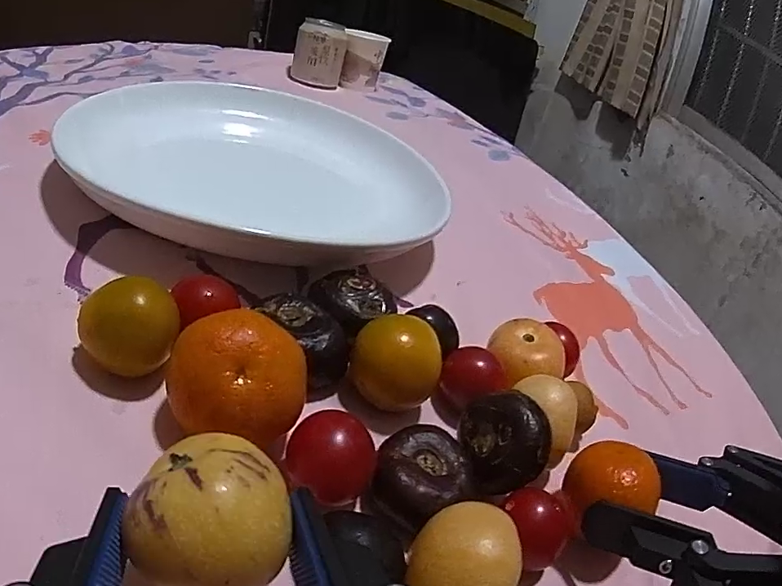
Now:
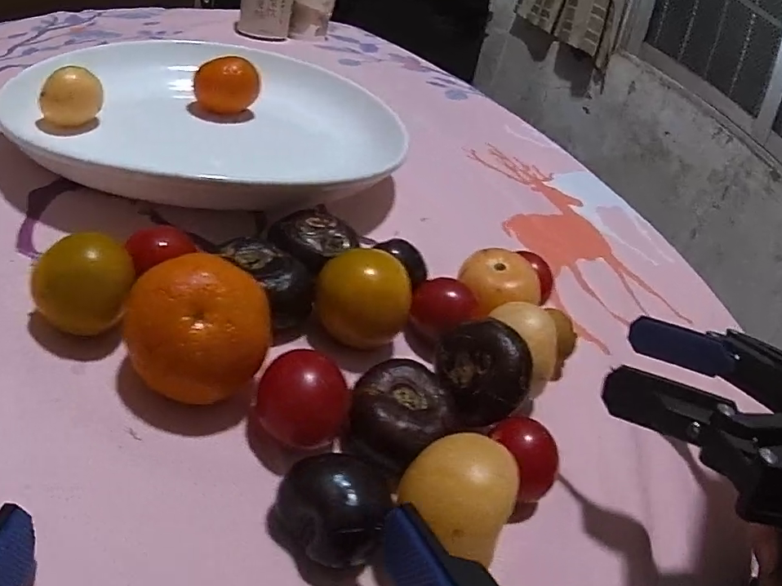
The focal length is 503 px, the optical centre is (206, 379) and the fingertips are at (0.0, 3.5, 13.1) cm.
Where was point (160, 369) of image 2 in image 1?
[200, 419]
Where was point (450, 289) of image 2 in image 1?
[479, 358]
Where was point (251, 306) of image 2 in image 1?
[290, 365]
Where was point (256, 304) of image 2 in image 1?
[294, 363]
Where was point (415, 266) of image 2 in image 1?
[448, 333]
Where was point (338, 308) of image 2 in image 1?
[371, 372]
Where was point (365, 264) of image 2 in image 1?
[400, 330]
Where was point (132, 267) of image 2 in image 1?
[177, 314]
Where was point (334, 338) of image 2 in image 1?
[365, 399]
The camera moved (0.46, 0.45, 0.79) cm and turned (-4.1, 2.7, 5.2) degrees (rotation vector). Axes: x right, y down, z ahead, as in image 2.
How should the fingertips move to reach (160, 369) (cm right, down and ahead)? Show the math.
Match in image 1: (200, 419)
Lens distortion: small
Corrected for the turn = (200, 419) rotated by (4.1, -2.7, -5.2) degrees = (178, 384)
Shift in x = 178 - 160 = 18 px
Pixels from centre = 178 - 206 = -28 px
Depth = (focal length · move right - pixels from centre · move ahead) / shift = (503 · 0.46 - (-28) · 0.79) / 18 = (231.38 - (-22.12)) / 18 = 253.5 / 18 = 14.1 cm
Right of the camera = (x - centre x) · depth / focal length = (160 - 206) · 14.1 / 503 = -1.3 cm
Down from the camera = (y - centre y) · depth / focal length = (369 - 379) · 14.1 / 503 = -0.3 cm
Offset = (right, down, depth) - fingertips = (-1.3, -0.3, 14.1) - (0.0, 3.5, 13.1) = (-1.3, -3.8, 1.0) cm
Between the fingers? no
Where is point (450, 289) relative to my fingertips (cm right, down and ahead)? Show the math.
Match in image 1: (479, 358)
Lens distortion: too large to triangulate
Depth by eye ≈ 18.6 cm
Right of the camera ≈ 10.0 cm
Down from the camera ≈ -3.7 cm
Offset = (right, down, depth) - fingertips = (10.0, -3.7, 18.6) - (0.0, 3.5, 13.1) = (10.0, -7.2, 5.5) cm
Between the fingers? no
